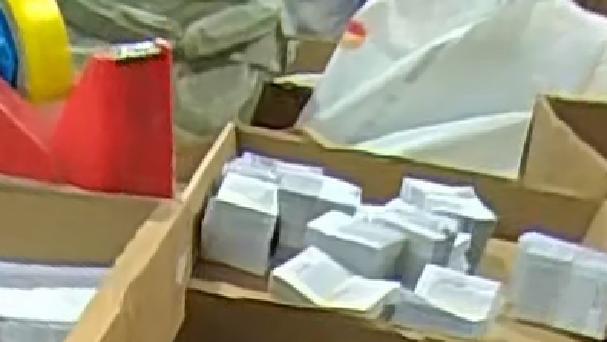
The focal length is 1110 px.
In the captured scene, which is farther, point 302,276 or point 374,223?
point 374,223

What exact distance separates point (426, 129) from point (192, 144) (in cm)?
30.3

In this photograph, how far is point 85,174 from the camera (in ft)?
1.603

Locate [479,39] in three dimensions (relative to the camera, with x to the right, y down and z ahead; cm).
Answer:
(22.8, -17.1, 147.5)

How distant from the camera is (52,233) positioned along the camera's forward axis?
0.466m

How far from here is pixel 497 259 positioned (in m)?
1.003

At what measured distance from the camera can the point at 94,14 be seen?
4.390 feet

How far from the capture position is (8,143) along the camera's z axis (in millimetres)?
493

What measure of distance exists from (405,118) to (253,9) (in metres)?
0.242

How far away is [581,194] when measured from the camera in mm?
1034

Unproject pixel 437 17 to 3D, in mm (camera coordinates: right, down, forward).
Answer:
(174, -199, 1475)

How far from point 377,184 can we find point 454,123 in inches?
17.21

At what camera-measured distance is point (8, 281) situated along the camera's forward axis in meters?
0.458

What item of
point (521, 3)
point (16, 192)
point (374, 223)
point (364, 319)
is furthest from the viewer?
point (521, 3)

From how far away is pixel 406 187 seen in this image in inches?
38.09

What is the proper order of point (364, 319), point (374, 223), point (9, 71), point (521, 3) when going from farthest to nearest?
point (521, 3), point (374, 223), point (364, 319), point (9, 71)

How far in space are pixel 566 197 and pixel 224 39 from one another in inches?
20.82

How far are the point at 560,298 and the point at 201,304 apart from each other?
321 mm

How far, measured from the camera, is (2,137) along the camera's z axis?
1.623ft

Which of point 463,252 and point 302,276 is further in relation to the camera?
point 463,252

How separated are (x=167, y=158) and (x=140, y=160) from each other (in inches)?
0.47

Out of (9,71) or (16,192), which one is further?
(9,71)

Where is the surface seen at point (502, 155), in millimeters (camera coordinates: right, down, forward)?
(270, -20, 1540)
